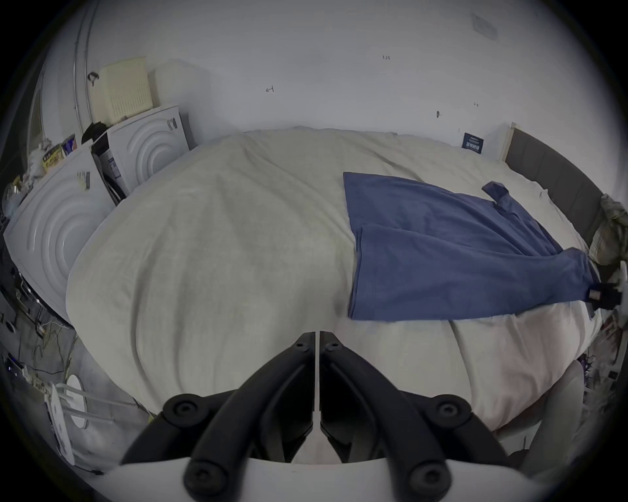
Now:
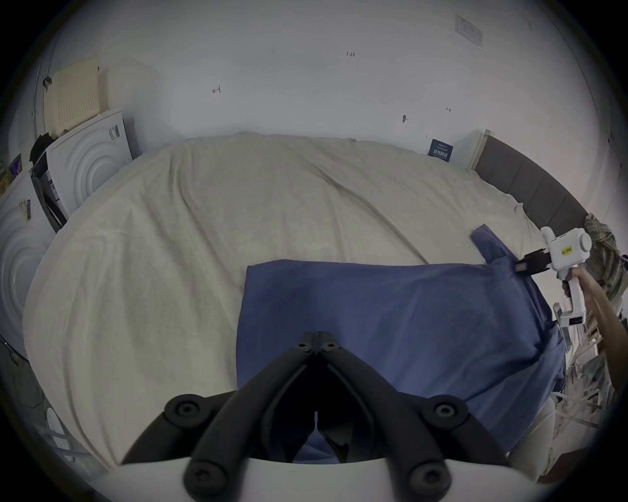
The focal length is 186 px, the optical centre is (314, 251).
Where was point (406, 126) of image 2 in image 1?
[439, 121]
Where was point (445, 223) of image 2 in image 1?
[475, 193]
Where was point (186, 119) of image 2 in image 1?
[241, 114]
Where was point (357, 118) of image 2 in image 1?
[396, 114]
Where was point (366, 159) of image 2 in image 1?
[409, 148]
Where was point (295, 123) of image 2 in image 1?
[342, 119]
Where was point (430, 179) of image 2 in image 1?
[463, 164]
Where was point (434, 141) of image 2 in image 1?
[466, 135]
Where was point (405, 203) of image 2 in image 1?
[443, 177]
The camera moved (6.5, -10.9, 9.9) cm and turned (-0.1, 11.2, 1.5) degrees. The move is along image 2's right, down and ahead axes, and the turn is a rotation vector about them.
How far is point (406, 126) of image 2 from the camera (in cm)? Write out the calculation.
Match in image 1: (439, 121)
Lens distortion: too large to triangulate
Depth ≈ 78.6 cm
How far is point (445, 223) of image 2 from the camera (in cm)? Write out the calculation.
Match in image 1: (475, 193)
Lens distortion: too large to triangulate
Depth ≈ 35.7 cm
